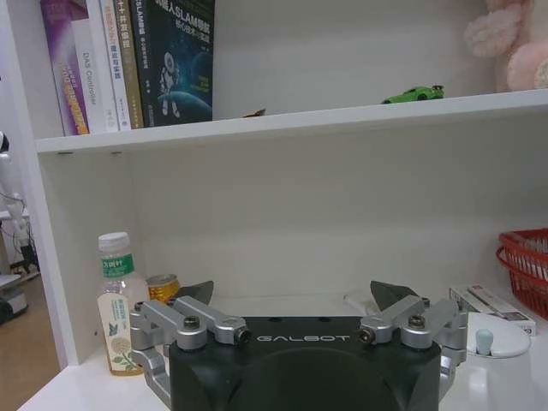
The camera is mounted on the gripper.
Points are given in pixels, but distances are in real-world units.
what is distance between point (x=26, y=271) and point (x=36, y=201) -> 366.3 cm.
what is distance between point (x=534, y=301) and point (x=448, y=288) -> 14.5 cm.
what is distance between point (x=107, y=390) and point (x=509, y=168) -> 76.0 cm.
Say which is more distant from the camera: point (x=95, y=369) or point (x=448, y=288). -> Point (x=448, y=288).
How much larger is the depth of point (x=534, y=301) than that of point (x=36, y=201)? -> 7.7 cm.
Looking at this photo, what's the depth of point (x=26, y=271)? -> 336.0 cm.
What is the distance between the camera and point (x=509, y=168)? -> 62.3 cm.
